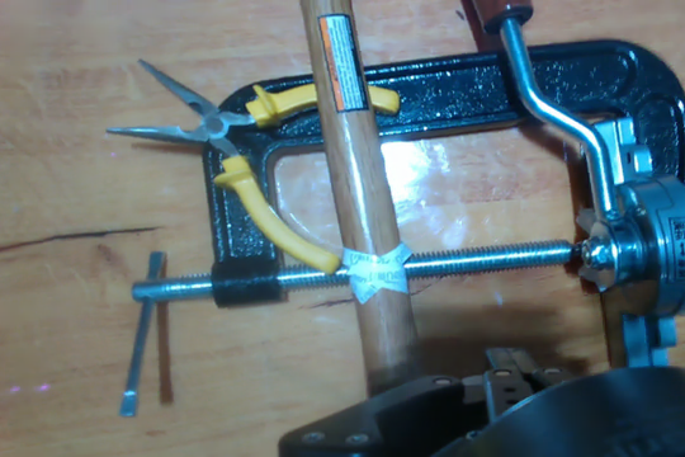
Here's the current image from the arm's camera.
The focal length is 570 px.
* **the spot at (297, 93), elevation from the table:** 2.8 centimetres
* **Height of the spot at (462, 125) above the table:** 1.6 centimetres
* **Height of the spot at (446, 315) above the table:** 0.0 centimetres
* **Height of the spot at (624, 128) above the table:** 3.5 centimetres
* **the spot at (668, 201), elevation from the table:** 8.3 centimetres
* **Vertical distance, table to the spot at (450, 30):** 0.0 centimetres
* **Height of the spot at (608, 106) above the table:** 1.7 centimetres
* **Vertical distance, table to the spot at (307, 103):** 2.7 centimetres
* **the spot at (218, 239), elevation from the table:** 1.6 centimetres
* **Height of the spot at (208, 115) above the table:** 3.0 centimetres
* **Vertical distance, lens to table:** 36.3 centimetres
